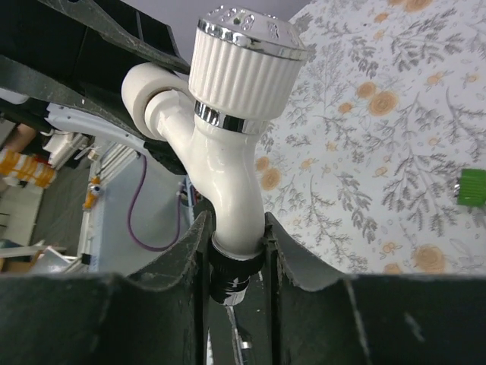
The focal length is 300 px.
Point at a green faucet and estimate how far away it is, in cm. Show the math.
Pixel: (472, 186)
Endpoints: (470, 168), (470, 206)
Size in the image = 206 - 168 = 38 px
Real size: about 3.7 cm
Distance from the camera = focal length * real size / size in the image = 300 * 3.7 / 38 = 29.2 cm
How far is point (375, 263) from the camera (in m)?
0.343
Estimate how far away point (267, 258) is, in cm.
10.4
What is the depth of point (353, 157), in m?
0.416
